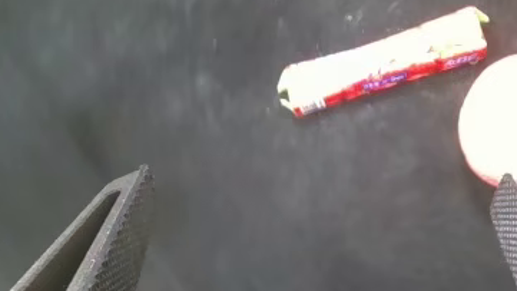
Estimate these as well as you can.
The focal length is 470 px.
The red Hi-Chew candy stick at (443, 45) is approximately 2.9 centimetres in width.
